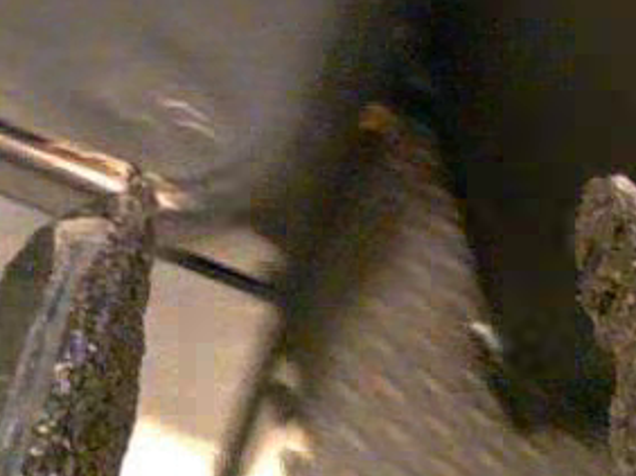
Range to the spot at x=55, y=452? 7.5 cm
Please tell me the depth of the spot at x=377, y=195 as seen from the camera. 87.9 cm
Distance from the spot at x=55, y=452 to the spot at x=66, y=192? 38.9 cm
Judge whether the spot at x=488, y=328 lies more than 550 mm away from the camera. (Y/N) Y
